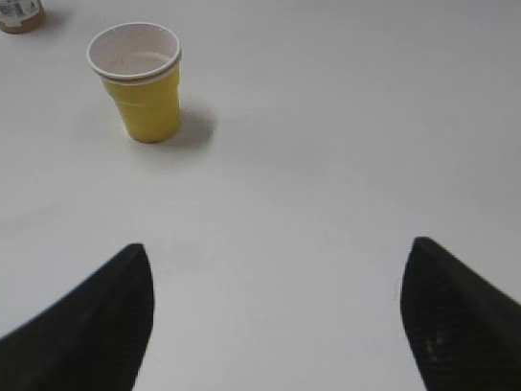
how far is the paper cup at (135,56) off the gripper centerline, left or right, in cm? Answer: 11.9 cm left.
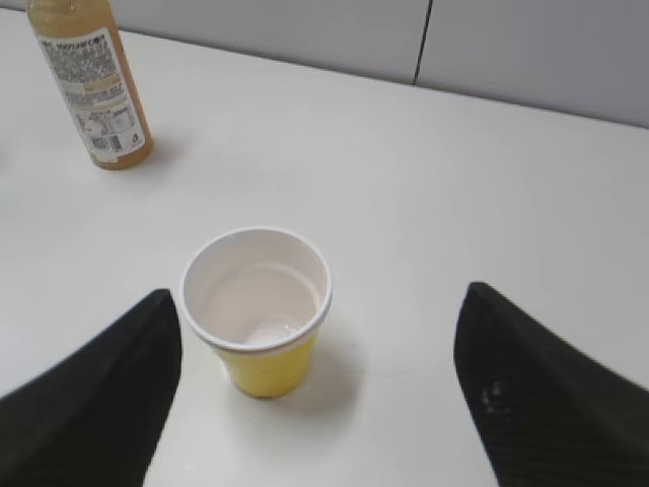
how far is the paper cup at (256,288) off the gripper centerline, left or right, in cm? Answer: 3.6 cm left.
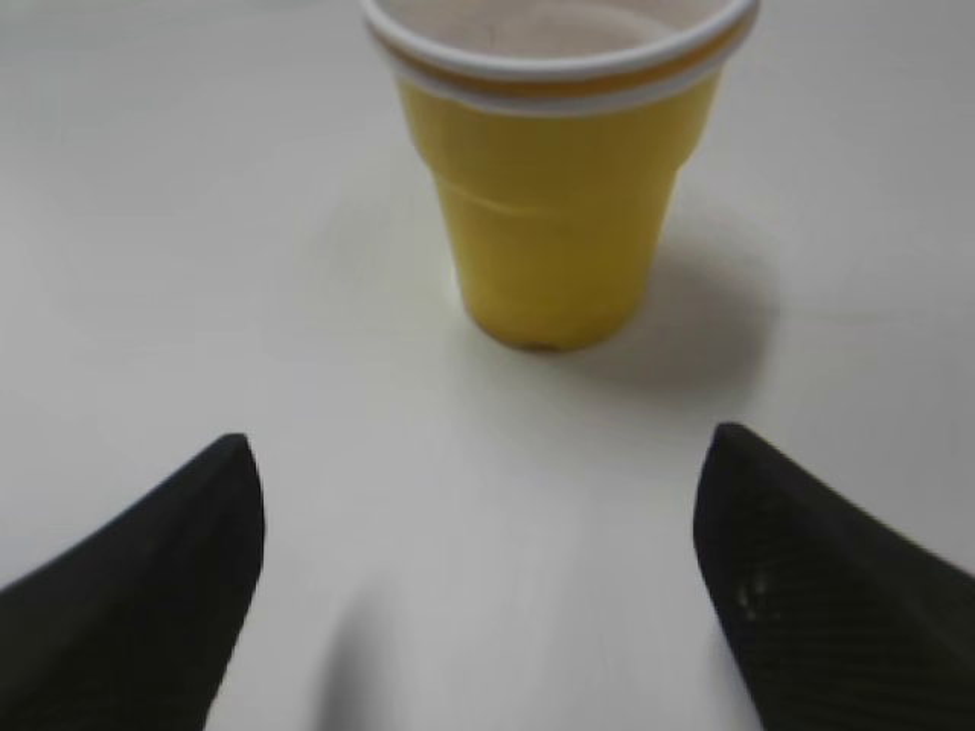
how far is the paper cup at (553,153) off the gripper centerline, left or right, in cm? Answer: 1.2 cm right.
